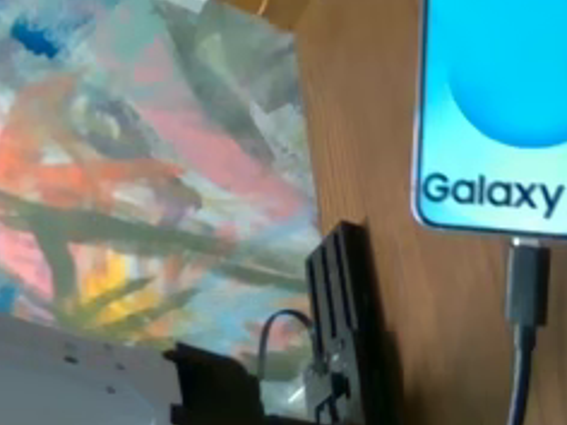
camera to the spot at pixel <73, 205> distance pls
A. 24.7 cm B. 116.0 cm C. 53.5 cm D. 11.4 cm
B
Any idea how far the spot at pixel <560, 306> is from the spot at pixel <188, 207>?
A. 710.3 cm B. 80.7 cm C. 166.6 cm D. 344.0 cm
B
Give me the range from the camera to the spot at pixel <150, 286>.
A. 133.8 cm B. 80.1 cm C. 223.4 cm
A
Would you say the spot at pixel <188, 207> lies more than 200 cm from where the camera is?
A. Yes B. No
B
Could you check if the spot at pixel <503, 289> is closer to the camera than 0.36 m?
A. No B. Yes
A
